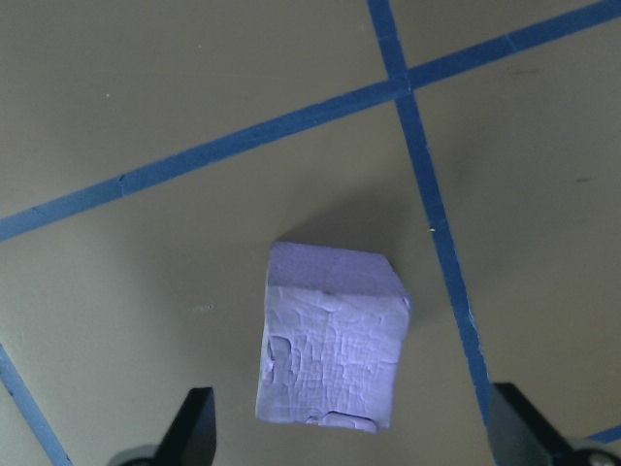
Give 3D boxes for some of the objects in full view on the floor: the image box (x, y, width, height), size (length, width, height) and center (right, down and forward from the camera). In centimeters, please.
1. white wrapped block: [256, 243, 154, 190], [6.0, 5.6, 6.4], [0.7, 4.2, 20.9] cm

